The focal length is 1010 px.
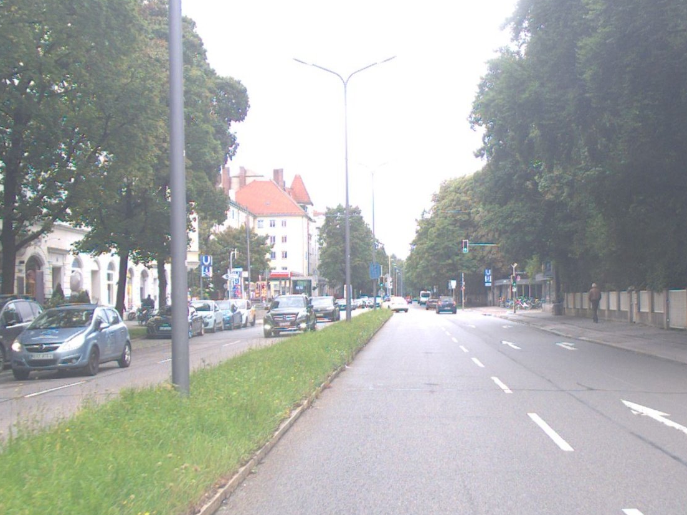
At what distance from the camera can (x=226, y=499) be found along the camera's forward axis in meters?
7.45

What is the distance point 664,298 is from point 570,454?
33447mm

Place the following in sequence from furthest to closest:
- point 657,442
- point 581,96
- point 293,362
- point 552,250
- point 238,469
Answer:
1. point 552,250
2. point 581,96
3. point 293,362
4. point 657,442
5. point 238,469

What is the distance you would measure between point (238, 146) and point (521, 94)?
27.0 m

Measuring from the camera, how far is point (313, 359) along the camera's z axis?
56.7 ft

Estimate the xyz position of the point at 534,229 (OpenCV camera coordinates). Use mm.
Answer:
(10475, -1482, 54628)

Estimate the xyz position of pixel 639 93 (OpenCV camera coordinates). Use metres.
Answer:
(7.06, -3.76, 23.63)

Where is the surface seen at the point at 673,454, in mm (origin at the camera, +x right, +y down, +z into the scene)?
(3202, 1825, 9492)

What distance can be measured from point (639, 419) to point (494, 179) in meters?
45.9

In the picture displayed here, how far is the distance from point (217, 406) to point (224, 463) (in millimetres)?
2712

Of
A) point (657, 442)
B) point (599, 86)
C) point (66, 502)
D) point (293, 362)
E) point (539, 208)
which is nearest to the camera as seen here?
point (66, 502)

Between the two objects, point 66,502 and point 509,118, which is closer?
point 66,502

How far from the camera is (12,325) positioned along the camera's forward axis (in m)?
25.1

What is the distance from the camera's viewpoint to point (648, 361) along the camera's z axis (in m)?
23.7

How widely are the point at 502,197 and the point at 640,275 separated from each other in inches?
470

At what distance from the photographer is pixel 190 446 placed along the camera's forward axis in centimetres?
801

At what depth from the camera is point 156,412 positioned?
9.61m

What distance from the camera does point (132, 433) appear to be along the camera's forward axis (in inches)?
332

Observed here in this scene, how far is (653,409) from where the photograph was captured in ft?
44.6

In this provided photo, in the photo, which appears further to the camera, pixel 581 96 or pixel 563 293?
pixel 563 293

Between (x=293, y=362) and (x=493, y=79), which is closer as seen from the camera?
(x=293, y=362)

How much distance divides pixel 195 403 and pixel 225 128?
40802 millimetres

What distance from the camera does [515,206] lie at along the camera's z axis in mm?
55493
